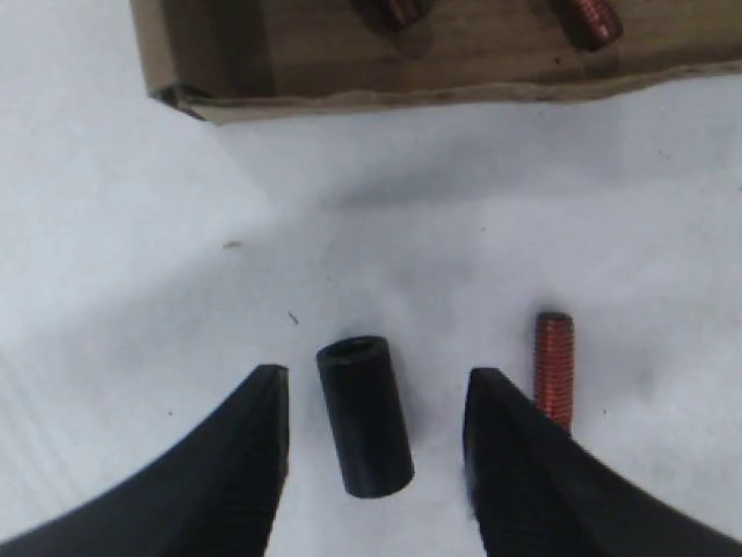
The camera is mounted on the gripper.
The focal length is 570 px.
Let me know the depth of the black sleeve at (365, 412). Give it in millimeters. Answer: Approx. 135 millimeters
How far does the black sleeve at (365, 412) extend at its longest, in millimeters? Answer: Approx. 39 millimeters
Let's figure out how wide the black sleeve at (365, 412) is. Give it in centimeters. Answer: Approx. 1.8 centimeters
